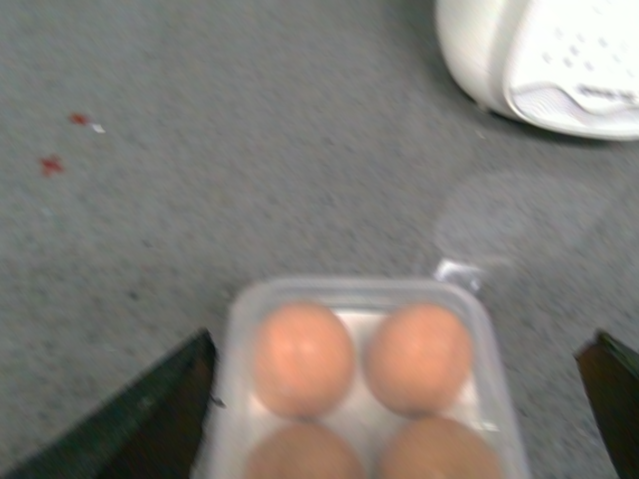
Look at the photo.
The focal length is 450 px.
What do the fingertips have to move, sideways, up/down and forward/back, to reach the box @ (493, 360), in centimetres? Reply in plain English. Estimate: 4.8cm right, 6.2cm down and 6.1cm forward.
